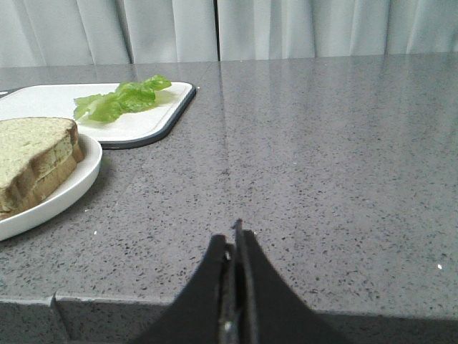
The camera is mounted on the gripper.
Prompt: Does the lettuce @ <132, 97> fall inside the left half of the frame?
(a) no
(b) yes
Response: (b) yes

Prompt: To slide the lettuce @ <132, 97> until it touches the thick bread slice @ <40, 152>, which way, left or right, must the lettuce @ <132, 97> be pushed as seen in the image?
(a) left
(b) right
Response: (a) left

